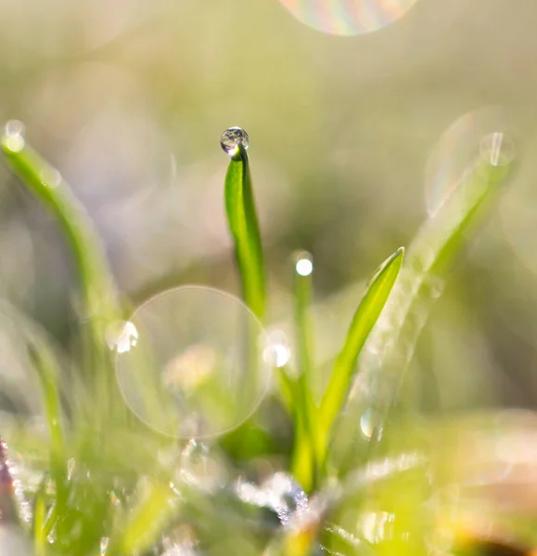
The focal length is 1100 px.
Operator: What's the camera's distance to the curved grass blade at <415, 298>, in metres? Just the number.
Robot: 0.09
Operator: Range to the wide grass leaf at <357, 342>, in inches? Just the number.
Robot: 3
